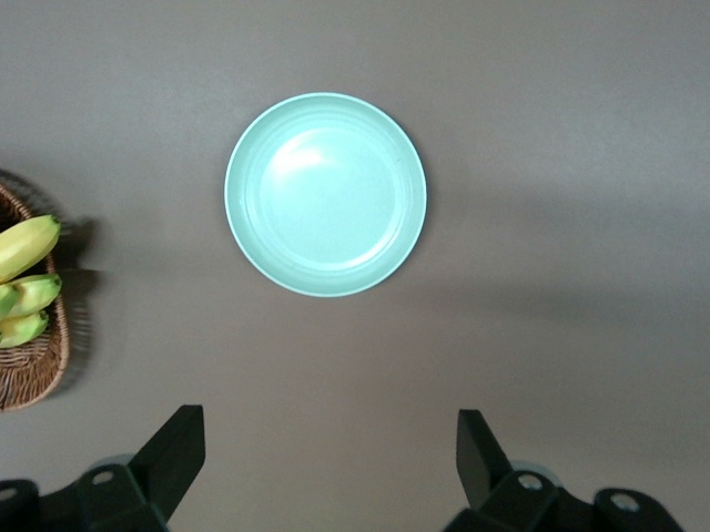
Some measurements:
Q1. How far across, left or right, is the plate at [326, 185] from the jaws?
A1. left by 0.9 in

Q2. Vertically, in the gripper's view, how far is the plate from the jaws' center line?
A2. up by 4.9 in

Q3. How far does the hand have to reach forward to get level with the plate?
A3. around 11.2 in

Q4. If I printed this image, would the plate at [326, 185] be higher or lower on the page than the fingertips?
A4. higher

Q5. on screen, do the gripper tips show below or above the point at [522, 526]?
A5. above

